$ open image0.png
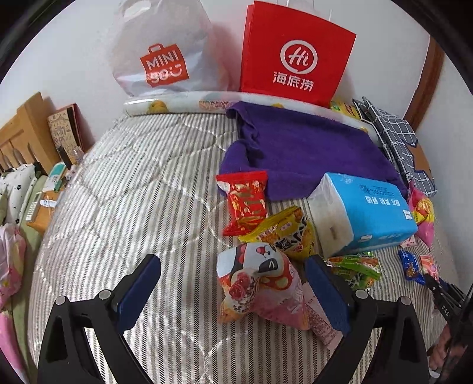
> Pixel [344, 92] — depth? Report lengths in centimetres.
41.6 cm
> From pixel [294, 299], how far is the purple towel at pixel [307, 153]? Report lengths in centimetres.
25.0 cm
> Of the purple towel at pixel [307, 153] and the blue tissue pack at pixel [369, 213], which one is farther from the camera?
the purple towel
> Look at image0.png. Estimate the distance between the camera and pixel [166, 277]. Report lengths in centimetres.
15.5 cm
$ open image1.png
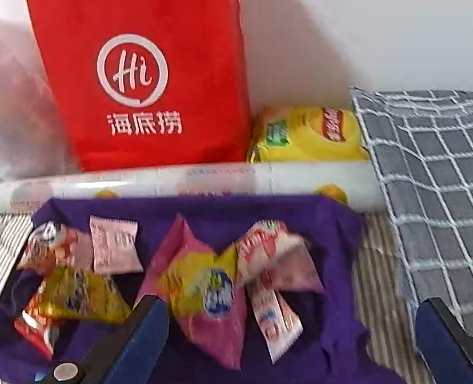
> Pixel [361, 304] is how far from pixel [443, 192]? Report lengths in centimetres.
14.4 cm
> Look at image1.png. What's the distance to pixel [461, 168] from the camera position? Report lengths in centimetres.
32.8 cm
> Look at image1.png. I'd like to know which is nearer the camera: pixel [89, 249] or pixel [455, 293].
pixel [455, 293]
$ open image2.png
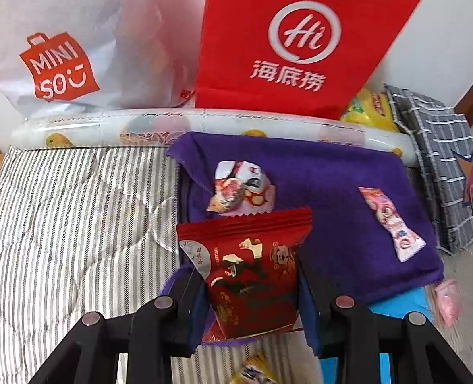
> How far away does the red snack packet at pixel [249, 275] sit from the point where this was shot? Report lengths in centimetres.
9.2 cm
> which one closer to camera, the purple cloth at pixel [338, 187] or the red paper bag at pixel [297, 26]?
the red paper bag
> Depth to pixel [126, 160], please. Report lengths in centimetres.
28.1 cm
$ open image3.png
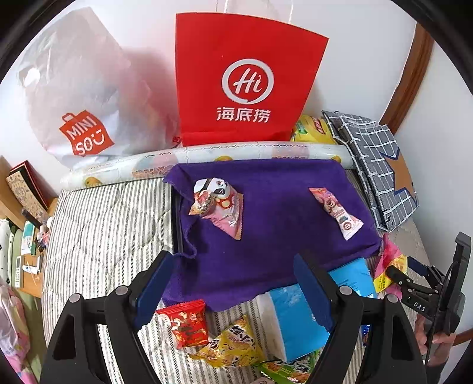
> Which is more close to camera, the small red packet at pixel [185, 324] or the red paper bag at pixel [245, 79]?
the small red packet
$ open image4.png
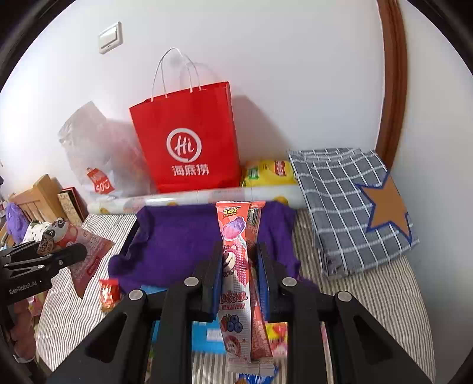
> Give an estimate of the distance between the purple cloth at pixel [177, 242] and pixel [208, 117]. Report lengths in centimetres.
26.4 cm
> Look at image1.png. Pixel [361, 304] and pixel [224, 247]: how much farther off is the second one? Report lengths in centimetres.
6.0 cm
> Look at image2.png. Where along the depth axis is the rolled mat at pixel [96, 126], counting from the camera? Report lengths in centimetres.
24.6 cm
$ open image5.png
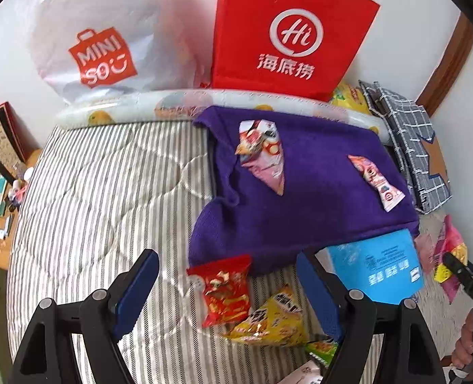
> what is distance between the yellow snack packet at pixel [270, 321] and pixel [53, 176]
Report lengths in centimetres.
31.9 cm
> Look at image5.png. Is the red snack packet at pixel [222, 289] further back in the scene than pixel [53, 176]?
no
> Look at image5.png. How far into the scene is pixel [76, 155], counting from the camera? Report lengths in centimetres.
23.3 cm
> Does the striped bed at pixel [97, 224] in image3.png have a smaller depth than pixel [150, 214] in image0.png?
no
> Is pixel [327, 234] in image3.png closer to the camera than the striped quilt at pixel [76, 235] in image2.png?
no
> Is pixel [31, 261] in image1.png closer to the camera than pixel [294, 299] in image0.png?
no
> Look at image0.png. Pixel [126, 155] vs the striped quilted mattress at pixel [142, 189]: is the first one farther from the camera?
yes
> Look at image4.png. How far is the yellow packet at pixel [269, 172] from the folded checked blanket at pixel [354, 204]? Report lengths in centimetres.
22.8 cm
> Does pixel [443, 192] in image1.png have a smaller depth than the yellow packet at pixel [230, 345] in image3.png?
no
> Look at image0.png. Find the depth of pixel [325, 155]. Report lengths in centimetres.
29.8 cm
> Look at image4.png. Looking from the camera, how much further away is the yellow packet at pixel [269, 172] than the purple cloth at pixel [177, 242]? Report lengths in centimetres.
9.9 cm
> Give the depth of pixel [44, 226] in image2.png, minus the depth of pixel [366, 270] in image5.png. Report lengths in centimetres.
5.6 cm
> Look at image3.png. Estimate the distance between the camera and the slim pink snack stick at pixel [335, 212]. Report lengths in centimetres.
27.4 cm
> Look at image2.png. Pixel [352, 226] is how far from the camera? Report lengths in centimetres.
28.8 cm
